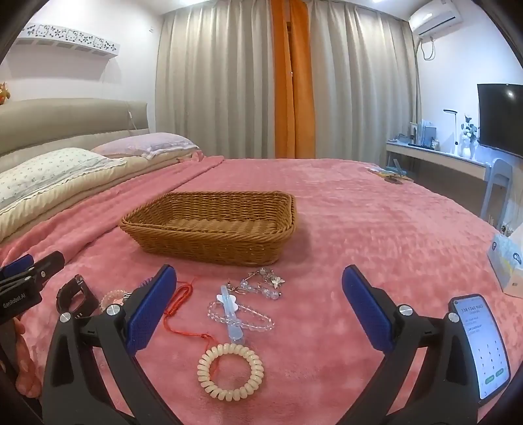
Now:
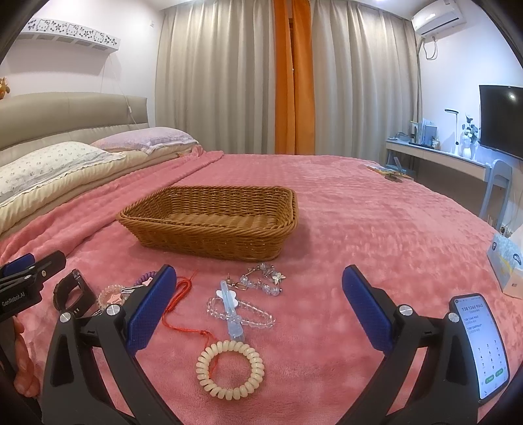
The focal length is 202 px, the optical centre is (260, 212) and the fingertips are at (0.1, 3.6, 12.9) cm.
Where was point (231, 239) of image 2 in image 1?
[231, 245]
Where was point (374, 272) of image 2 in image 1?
[373, 275]
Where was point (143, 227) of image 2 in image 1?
[144, 233]
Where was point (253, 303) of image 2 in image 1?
[252, 307]
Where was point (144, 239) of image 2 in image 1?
[146, 244]
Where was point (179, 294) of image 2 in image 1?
[181, 298]
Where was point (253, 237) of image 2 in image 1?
[253, 242]
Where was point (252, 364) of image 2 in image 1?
[252, 366]
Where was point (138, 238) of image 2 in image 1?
[139, 244]
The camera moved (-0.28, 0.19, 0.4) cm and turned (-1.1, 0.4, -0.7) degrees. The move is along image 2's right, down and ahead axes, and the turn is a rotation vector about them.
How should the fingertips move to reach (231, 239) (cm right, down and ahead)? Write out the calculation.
In image 1: (231, 245)
Lens distortion: small
Corrected for the turn = (231, 245) rotated by (1.1, -0.4, 0.7) degrees = (229, 241)
Shift in x = 229 - 231 = -2 px, too small to triangulate
Depth by eye ≈ 24.4 cm
Right of the camera = (x - centre x) × depth / focal length = (231 - 260) × 24.4 / 202 = -3.5 cm
Down from the camera = (y - centre y) × depth / focal length = (239 - 212) × 24.4 / 202 = 3.3 cm
Offset = (right, down, depth) - fingertips = (-3.5, 3.3, 24.4) - (0.1, 3.6, 12.9) = (-3.6, -0.3, 11.5) cm
Would the fingertips close on that exact spot? no
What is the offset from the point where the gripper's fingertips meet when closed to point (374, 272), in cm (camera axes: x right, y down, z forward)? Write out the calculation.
In image 1: (373, 275)
Lens distortion: too large to triangulate
Depth by eye ≈ 23.1 cm
Right of the camera ≈ 15.2 cm
Down from the camera ≈ 8.0 cm
Offset = (right, down, depth) - fingertips = (15.2, 8.0, 23.1) - (0.1, 3.6, 12.9) = (15.1, 4.4, 10.2) cm
Would the fingertips close on that exact spot? no
